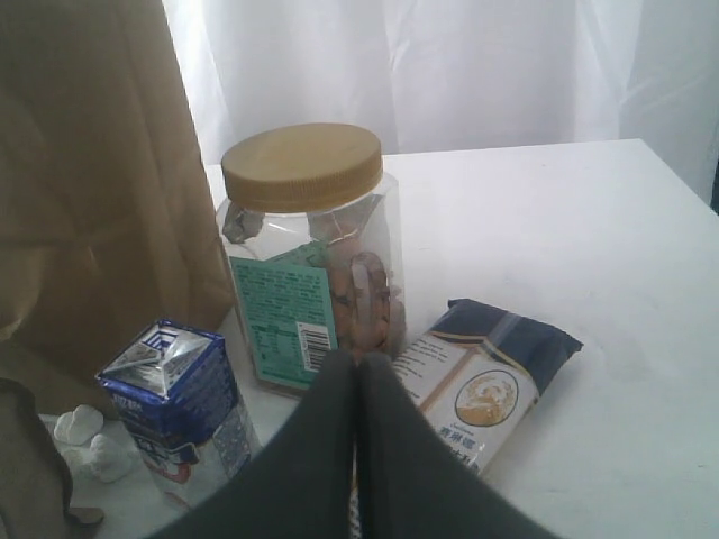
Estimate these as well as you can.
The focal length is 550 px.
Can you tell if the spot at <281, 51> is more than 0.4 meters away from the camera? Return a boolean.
True
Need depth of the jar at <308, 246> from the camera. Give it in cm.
32 centimeters.
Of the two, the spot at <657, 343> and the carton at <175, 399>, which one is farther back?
The spot at <657, 343>.
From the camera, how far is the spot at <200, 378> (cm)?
27 centimeters.
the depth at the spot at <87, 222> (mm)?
323 millimeters.
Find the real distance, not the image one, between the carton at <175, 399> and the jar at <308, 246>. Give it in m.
0.11 meters.
